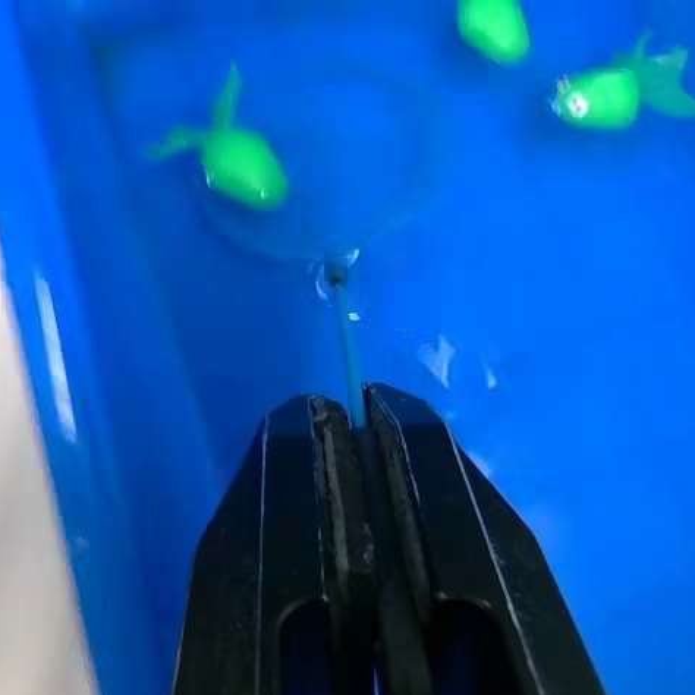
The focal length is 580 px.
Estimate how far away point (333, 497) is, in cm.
6.6
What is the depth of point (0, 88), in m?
0.096
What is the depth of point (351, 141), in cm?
16.4
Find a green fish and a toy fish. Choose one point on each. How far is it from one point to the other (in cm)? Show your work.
Green fish: pixel (601, 98), depth ~ 16.4 cm
Toy fish: pixel (491, 25), depth ~ 16.3 cm
Offset across the image ~ 3.8 cm
Depth offset = 16.4 - 16.3 = 0.1 cm
Straight-line distance = sqrt(offset across the image**2 + depth offset**2) = sqrt(3.8**2 + 0.1**2) = 3.8 cm
